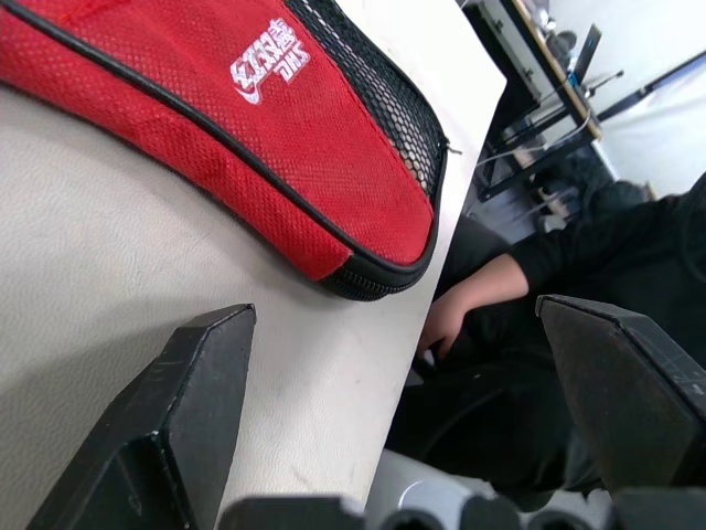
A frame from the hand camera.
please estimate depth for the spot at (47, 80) 3.5 inches
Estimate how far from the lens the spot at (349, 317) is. 6.0 inches
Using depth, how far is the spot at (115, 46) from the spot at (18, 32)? 0.7 inches
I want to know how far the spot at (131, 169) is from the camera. 4.2 inches
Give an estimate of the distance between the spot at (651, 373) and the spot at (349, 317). 3.8 inches
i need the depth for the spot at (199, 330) 3.0 inches
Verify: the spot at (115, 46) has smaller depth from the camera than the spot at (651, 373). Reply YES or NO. NO
